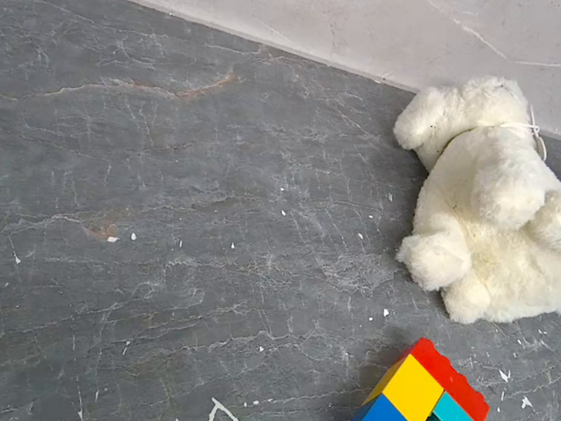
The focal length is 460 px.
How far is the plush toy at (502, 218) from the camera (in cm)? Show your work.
True span: about 20.6 cm
Edge pixels: (497, 78), (506, 321)
Apparent span = sqrt((506 - 497)^2 + (321 - 78)^2) = 243 px
Distance = focal length * true span / apparent span = 460 * 20.6 / 243 = 39.0 cm
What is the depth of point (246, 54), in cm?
49.0
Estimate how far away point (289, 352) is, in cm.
32.5
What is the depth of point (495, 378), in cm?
37.5
